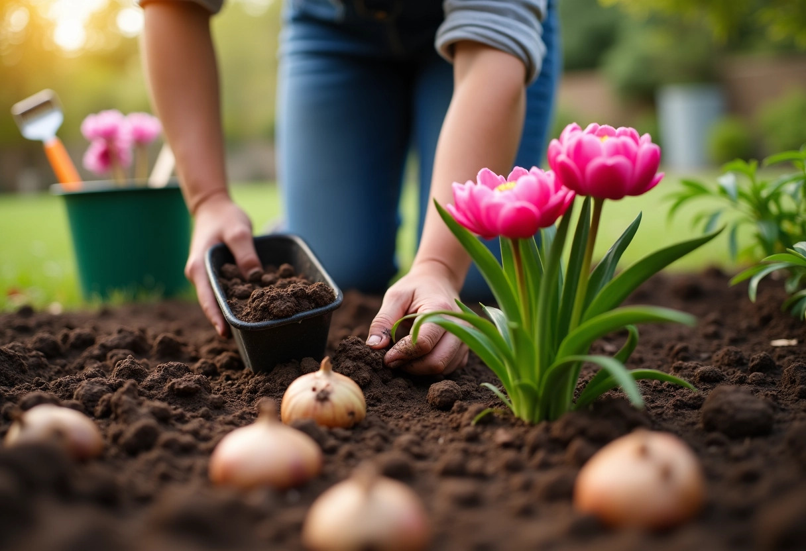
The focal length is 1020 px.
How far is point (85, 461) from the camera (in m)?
0.87
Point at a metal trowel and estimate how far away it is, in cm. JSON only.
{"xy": [44, 130], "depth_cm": 177.1}
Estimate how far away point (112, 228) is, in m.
1.63
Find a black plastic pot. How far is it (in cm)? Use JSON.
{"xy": [286, 328], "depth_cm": 107.3}
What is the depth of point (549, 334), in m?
0.92
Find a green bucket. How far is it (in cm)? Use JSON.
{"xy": [128, 239], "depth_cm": 164.2}
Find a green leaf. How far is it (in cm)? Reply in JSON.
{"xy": [551, 291], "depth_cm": 90.1}
